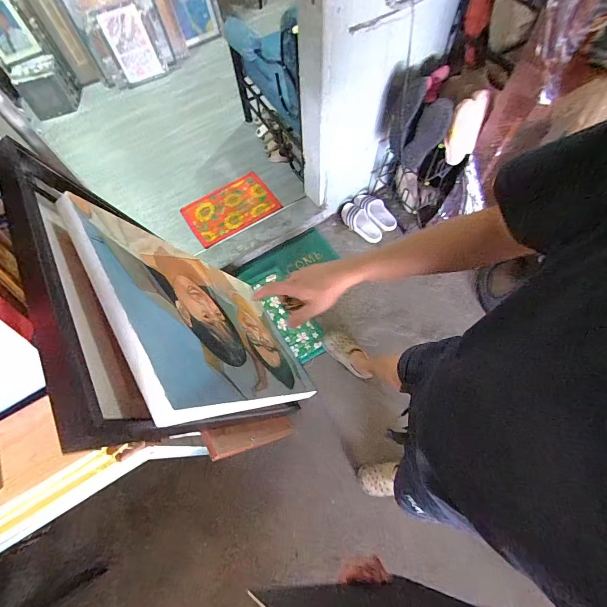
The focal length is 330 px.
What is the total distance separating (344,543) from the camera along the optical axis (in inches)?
48.95

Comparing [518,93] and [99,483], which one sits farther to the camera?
[518,93]

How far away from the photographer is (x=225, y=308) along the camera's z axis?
112.1 cm

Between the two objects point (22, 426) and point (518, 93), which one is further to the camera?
point (518, 93)

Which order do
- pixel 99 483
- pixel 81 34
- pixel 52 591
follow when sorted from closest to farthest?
pixel 99 483 → pixel 52 591 → pixel 81 34

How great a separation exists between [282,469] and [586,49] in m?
1.864

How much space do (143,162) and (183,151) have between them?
0.809 ft

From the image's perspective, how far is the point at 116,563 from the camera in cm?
118.8

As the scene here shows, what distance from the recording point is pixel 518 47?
1.227 m

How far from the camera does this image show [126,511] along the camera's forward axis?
125.2 cm

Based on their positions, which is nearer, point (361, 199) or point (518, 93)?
point (518, 93)

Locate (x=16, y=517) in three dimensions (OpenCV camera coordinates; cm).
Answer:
(-51.3, 38.3, 58.4)

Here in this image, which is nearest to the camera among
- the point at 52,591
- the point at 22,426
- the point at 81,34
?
the point at 22,426

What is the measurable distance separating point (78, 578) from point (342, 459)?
101.8 cm

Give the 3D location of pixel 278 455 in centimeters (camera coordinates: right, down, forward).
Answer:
(-10.1, 61.7, 132.2)

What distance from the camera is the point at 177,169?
199.4 cm

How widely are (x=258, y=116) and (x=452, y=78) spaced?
1136mm

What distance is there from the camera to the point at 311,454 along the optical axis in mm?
1326

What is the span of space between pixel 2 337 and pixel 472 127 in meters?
1.554

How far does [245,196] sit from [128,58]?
1.341 metres

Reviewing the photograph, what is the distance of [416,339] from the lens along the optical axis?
1.502 metres

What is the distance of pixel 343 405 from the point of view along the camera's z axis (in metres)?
1.390

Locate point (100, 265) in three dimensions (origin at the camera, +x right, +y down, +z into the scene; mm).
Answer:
(-427, -81, 688)
